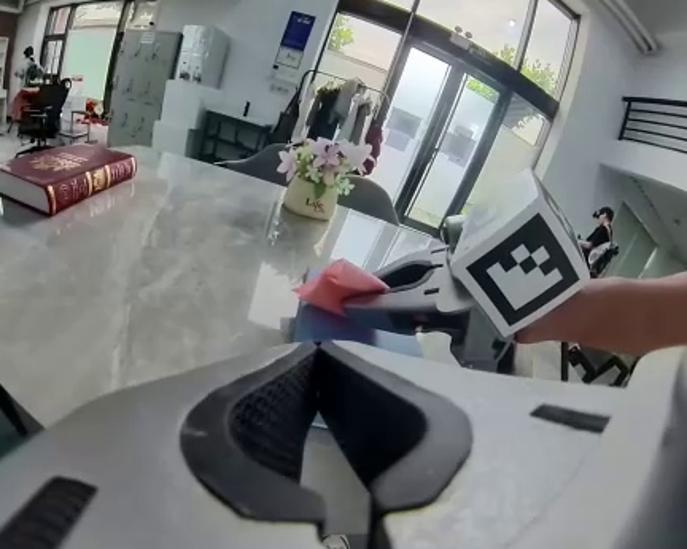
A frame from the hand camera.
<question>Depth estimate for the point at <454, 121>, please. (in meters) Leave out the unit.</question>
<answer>2.81</answer>
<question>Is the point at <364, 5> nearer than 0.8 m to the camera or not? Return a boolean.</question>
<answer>False</answer>
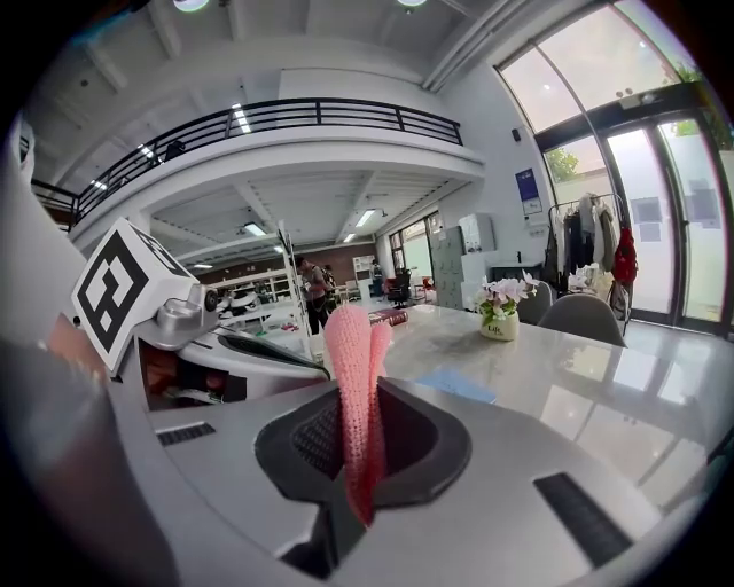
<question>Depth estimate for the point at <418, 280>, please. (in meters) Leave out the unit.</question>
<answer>4.81</answer>
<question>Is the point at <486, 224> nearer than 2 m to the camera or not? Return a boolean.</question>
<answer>False</answer>
